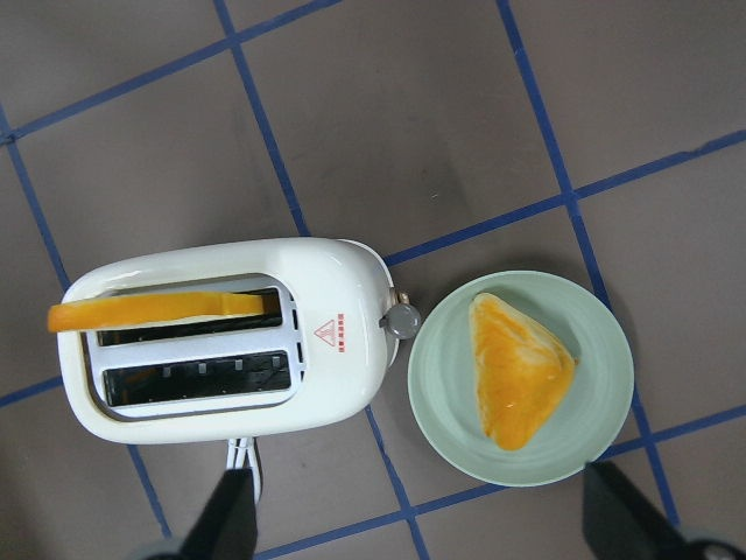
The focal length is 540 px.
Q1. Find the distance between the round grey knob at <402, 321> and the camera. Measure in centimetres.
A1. 36.8 cm

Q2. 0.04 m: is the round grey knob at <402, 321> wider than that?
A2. no

